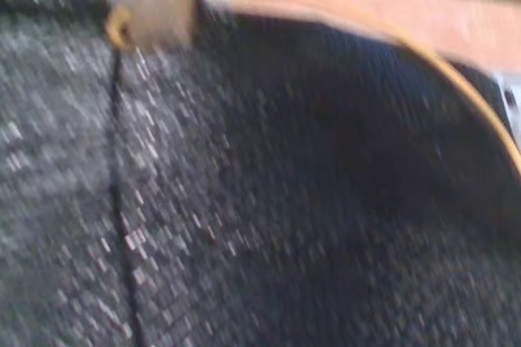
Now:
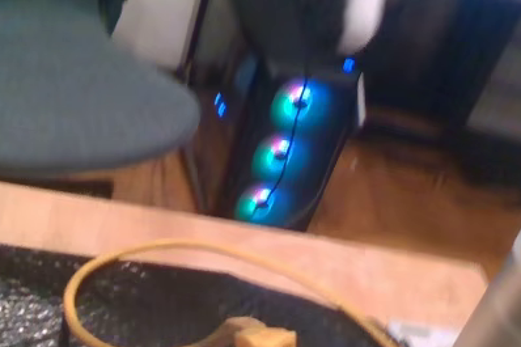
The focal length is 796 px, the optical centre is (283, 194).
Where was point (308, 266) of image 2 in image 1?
[406, 18]
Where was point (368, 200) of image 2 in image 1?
out of view
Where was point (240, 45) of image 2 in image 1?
out of view
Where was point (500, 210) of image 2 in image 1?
out of view
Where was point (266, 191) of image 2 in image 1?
out of view
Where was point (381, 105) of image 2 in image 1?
out of view
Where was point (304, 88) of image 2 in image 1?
out of view
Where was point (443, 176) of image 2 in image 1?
out of view
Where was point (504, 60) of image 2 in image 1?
out of view
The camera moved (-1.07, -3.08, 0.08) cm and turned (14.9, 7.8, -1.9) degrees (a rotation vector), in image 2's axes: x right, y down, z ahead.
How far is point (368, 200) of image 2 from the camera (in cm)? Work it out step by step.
Match in image 1: out of view, so can't triangulate
Estimated depth ≈ 225.6 cm
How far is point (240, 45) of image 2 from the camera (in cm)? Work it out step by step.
Match in image 1: out of view, so can't triangulate
Estimated depth ≈ 183.2 cm
